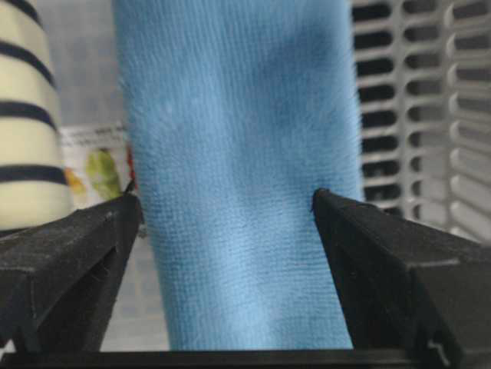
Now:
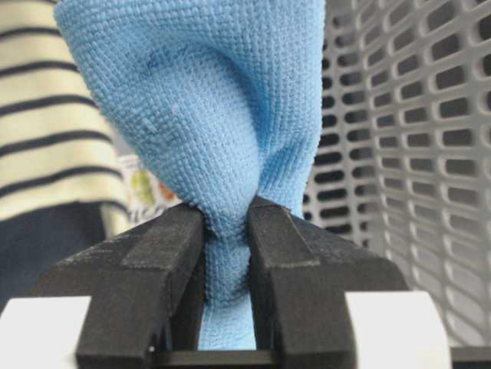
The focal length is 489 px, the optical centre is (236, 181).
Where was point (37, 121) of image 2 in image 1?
out of view
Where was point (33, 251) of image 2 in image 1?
out of view
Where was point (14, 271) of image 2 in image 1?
out of view
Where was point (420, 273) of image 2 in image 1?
out of view
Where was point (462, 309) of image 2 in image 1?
out of view
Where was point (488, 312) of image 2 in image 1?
out of view
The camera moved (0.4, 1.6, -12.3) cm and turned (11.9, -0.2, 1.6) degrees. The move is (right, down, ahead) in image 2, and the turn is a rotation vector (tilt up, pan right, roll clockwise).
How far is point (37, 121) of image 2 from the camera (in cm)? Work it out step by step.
Same point in image 1: out of view, so can't triangulate
Estimated depth ≈ 24.7 cm
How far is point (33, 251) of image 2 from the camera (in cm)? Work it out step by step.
Same point in image 1: out of view, so can't triangulate
Estimated depth ≈ 30.1 cm
